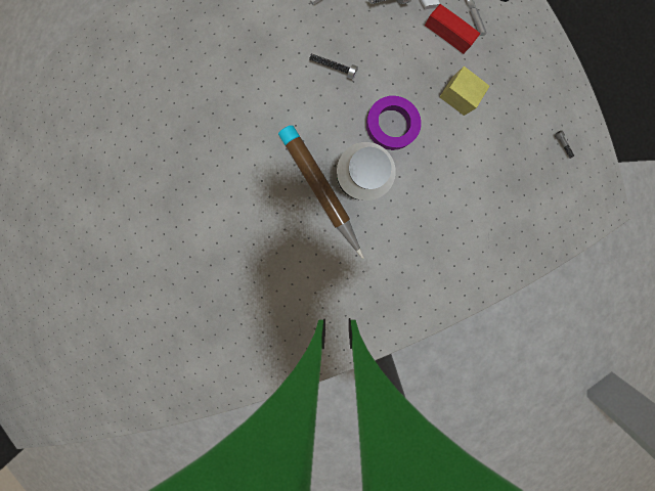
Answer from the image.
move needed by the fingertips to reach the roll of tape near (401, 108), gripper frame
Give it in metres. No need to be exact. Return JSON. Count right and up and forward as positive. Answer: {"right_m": 0.06, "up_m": 0.15, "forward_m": 0.16}
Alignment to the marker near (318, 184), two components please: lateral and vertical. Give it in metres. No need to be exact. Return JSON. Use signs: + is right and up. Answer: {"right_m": -0.02, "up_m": 0.07}
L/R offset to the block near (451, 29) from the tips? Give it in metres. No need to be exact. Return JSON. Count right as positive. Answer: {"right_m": 0.12}
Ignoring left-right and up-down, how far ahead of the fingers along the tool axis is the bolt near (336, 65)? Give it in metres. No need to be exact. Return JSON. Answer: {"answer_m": 0.16}
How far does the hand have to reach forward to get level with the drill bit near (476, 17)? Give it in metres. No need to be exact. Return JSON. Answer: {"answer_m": 0.17}
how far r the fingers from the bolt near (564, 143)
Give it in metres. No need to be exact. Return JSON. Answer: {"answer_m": 0.34}
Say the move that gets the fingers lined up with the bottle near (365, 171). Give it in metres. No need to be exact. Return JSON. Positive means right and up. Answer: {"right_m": 0.02, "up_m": 0.08}
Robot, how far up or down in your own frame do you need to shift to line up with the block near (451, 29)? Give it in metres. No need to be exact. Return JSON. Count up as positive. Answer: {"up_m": 0.24}
